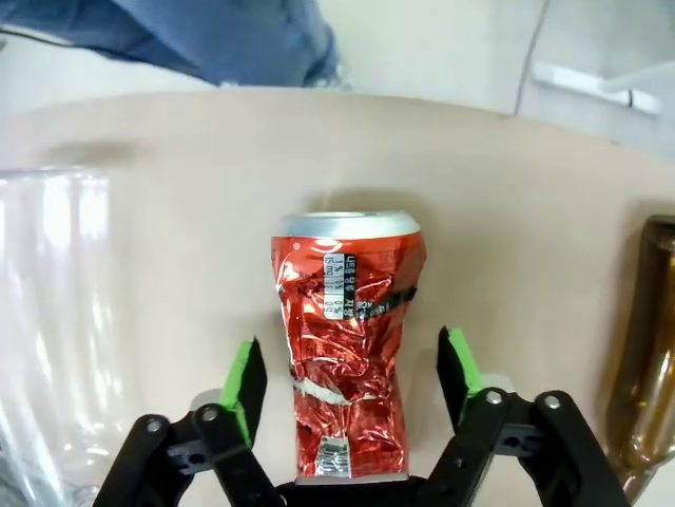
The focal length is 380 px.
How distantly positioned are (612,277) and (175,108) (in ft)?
0.705

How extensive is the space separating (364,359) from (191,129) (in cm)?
11.9

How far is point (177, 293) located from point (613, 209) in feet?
0.677

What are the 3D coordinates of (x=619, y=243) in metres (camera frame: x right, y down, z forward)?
(0.131, -0.008, 0.144)

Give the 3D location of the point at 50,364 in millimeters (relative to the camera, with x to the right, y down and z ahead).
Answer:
(-188, 68, 195)

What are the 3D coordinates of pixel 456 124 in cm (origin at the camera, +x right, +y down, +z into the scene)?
(4.7, -5.5, 14.2)

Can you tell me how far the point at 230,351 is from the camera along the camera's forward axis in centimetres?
17.5

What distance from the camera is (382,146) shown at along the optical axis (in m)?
0.147

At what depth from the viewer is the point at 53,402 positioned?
20.3 cm

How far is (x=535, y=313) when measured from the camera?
156 mm

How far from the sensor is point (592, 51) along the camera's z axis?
2.256 feet

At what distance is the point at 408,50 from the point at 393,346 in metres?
0.796

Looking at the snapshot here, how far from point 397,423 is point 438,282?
6.0cm

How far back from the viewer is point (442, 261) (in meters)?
0.156

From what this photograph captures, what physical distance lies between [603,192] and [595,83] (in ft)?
2.619

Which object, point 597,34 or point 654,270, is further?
point 597,34

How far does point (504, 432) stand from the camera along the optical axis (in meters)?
0.100

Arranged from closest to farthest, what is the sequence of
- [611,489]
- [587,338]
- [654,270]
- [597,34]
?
[611,489] < [654,270] < [587,338] < [597,34]

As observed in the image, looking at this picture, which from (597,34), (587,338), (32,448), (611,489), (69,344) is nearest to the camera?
(611,489)

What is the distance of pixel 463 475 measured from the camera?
0.080 metres

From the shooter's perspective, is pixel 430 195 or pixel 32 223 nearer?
pixel 430 195

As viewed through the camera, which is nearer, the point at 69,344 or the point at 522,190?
the point at 522,190

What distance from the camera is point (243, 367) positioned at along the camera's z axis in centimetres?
12.9
